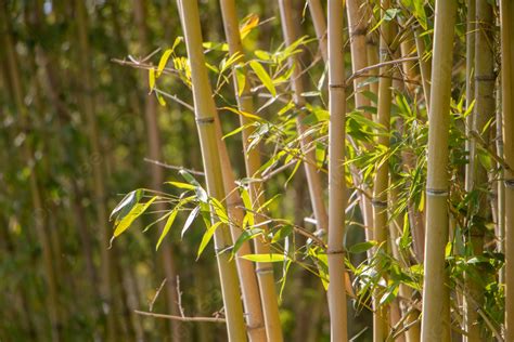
What's the as-the-crow-flies distance from the sunlit leaf at column 132, row 216 to the bamboo leaf at column 167, row 226?
Estimated: 0.07 m.

Determine whether the bamboo leaf at column 167, row 226 is positioned at a distance of less than 1.2 m from the camera.
No

How much distance separates the camera from the green bamboo leaf at column 266, row 258?
About 2.50 m.

